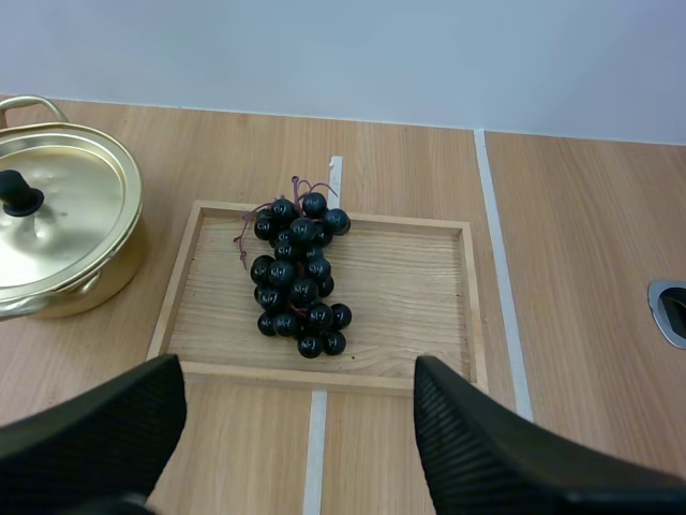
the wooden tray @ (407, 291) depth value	37 centimeters
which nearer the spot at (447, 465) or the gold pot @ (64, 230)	the spot at (447, 465)
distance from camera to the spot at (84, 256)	30 centimeters
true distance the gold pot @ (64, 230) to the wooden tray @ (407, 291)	28 centimeters
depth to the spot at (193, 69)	44 centimeters
